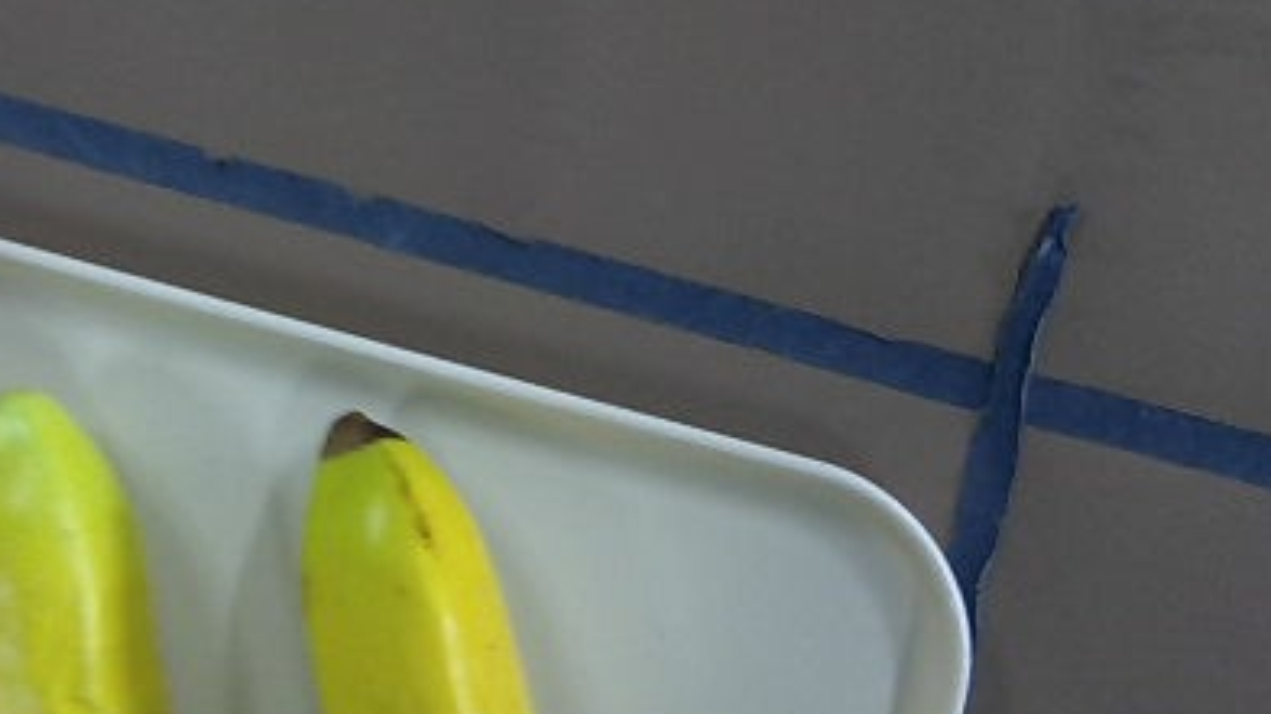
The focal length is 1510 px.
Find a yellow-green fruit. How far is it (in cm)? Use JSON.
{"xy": [419, 676], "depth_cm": 25.1}
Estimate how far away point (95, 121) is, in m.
0.315
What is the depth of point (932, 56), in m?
0.302
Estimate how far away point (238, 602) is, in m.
0.298
